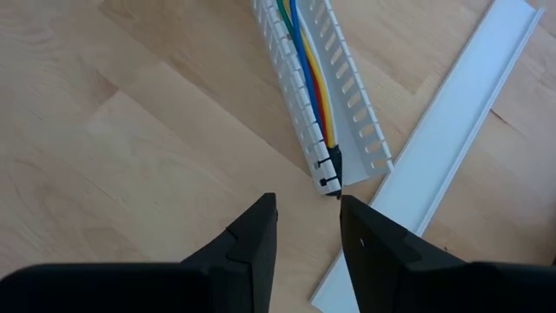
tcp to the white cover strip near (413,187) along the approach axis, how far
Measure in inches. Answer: About 5.2 in along the axis.
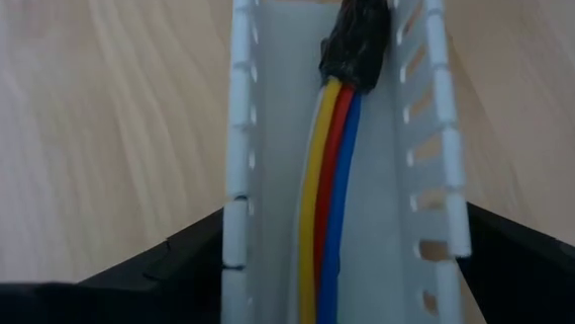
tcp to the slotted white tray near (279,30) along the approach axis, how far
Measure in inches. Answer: About 1.4 in along the axis.
